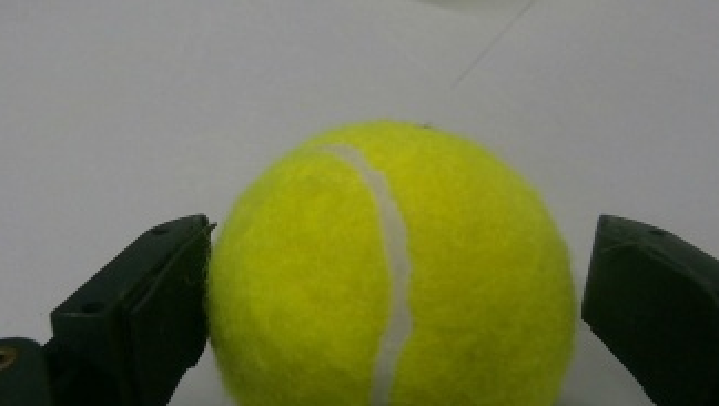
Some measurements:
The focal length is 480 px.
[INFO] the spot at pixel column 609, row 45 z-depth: 0.199 metres
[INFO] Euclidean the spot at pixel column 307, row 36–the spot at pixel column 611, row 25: 0.133 metres
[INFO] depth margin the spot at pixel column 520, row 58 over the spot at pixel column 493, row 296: 0.138 metres
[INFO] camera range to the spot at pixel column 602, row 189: 0.149 metres
